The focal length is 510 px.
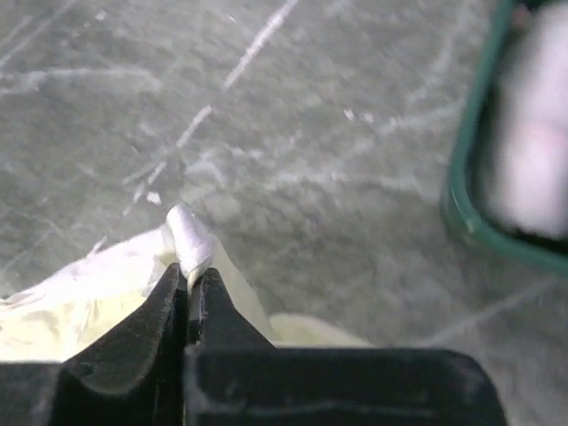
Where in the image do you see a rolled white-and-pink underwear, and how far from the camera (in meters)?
(558, 112), 0.223 meters

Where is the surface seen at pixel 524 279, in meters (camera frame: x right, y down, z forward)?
(0.117, 0.033, 0.265)

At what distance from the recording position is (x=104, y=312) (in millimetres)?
275

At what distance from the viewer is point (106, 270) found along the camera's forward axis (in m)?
0.277

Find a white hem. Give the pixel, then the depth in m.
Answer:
(190, 236), 0.158 m

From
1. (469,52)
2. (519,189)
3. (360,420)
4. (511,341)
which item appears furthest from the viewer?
(469,52)

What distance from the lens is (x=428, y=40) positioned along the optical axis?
288mm

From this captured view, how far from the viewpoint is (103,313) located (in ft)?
0.903

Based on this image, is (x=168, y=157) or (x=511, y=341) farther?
(x=168, y=157)

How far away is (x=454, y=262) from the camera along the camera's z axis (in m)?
0.270

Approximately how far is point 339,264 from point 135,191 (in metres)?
0.127

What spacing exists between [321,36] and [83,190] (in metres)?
0.170

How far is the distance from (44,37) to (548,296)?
332 mm

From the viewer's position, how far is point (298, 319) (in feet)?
0.900

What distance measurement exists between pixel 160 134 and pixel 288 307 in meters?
0.127

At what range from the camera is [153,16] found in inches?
12.25

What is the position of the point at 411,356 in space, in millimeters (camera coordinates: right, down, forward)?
(9, 10, 36)

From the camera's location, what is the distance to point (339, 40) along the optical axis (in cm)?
29.4

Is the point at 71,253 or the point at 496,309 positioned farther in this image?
the point at 71,253
